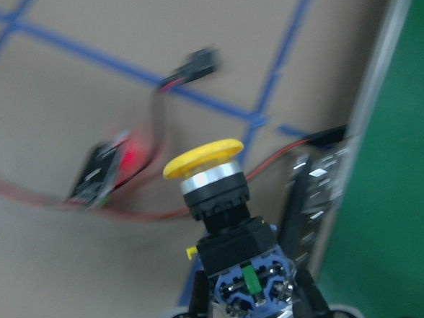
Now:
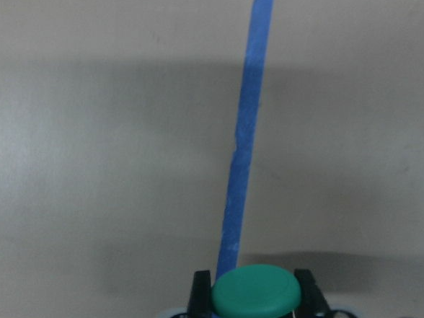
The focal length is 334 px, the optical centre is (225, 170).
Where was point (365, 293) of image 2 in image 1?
out of view
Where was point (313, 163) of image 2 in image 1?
out of view
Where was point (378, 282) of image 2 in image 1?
out of view
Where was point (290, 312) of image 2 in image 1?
moved
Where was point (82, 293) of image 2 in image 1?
out of view
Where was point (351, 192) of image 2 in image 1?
out of view
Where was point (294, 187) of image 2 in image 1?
out of view
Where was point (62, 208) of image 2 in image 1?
out of view
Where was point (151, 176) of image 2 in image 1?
out of view
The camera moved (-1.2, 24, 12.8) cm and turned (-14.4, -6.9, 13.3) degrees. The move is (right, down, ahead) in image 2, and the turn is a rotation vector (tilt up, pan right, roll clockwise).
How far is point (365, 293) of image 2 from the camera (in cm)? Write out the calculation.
Match in image 1: out of view, so can't triangulate
Estimated depth ≈ 17.4 cm
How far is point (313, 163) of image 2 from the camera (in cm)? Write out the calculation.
Match in image 1: out of view, so can't triangulate
Estimated depth ≈ 17.1 cm
